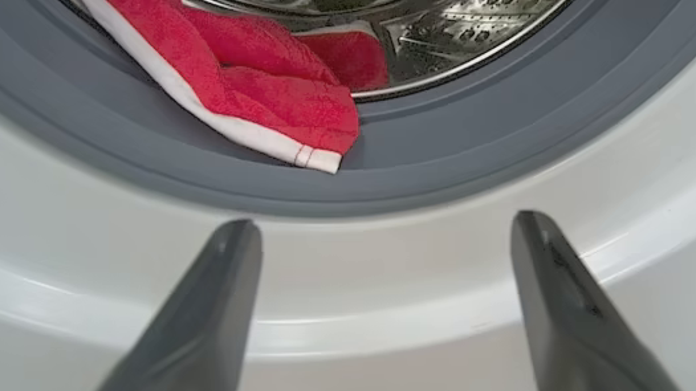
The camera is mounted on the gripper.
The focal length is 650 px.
Could you work out the distance between the point at column 389, row 321 and the point at column 613, row 166? Use m.
0.132m.

Could you work out the distance between the point at column 472, row 325 and the point at column 220, row 142? Use m.
0.156m.

Could you work out the distance between the point at column 219, row 202 and the point at column 173, row 253? Use m.
0.037m.

Give the depth of the point at column 173, row 253 relative to the camera. Use m.
0.299m.

